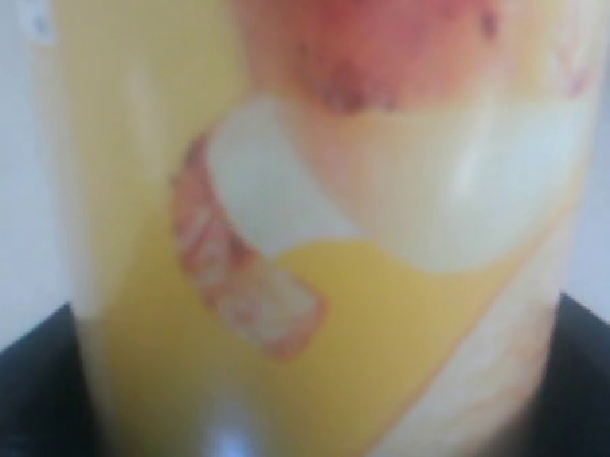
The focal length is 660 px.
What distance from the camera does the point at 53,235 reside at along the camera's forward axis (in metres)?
0.167

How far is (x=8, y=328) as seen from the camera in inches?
6.84

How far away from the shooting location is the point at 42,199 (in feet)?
0.537

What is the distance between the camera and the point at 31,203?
16.4 cm

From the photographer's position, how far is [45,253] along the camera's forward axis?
0.168 meters

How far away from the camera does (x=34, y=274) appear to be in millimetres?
170

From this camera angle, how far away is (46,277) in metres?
0.171

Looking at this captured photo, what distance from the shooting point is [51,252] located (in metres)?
0.168
